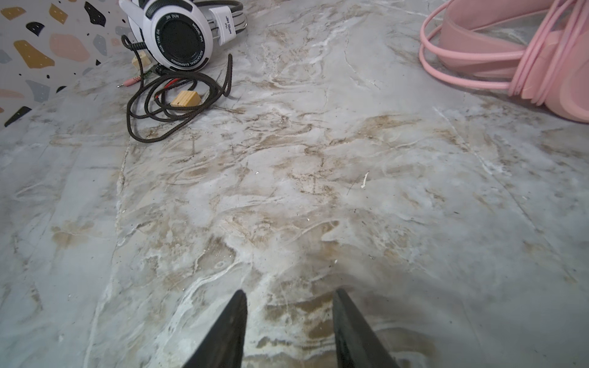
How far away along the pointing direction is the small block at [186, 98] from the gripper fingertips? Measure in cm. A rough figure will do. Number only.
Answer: 26
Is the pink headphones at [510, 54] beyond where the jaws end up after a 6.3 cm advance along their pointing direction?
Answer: Yes.
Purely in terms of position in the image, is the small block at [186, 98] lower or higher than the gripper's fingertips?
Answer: Higher.
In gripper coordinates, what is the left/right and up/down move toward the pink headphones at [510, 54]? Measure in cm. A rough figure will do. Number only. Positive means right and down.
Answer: [20, -10]
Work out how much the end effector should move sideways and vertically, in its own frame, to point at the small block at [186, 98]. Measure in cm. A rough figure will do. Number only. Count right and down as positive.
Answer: [-15, -5]
